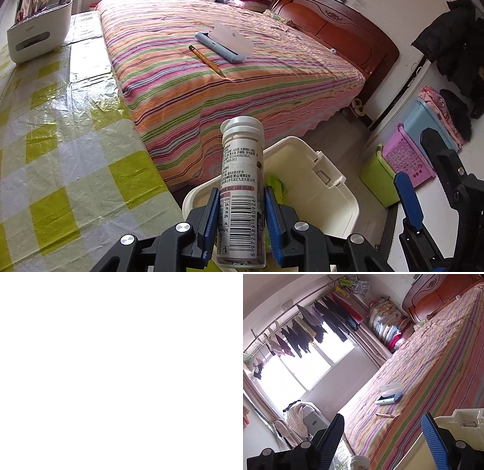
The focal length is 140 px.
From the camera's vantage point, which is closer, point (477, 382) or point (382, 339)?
point (477, 382)

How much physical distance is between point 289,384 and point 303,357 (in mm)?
622

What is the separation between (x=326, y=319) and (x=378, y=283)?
123.8cm

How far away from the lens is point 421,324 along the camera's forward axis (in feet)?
6.50

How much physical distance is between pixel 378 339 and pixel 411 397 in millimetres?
2642

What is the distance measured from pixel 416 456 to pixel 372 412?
15.44 inches

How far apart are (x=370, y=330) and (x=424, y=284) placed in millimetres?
1517

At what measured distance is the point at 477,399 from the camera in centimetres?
46.1

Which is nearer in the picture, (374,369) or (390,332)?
(390,332)

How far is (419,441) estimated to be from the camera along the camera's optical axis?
234 millimetres

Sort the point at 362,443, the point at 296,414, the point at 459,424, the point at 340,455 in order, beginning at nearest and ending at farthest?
the point at 459,424 < the point at 362,443 < the point at 340,455 < the point at 296,414

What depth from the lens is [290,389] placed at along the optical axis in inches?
103.02

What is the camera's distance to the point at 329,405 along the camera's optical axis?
108.18 inches

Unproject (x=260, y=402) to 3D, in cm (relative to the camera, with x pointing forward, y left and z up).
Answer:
(156.9, 144.5, -38.5)

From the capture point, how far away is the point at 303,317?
2303 millimetres

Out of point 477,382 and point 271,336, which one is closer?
point 477,382

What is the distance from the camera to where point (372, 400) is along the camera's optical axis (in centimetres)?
80.6

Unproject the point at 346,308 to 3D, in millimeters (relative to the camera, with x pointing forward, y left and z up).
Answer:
(2602, 354, 1248)

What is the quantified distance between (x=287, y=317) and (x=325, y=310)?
2.550 ft

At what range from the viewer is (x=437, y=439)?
7.5 centimetres

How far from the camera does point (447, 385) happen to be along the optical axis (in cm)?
45.3

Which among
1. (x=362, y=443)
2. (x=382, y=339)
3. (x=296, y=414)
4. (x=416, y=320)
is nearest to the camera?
(x=362, y=443)

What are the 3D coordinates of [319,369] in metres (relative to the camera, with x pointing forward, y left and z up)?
(2.911, 0.929, 0.061)
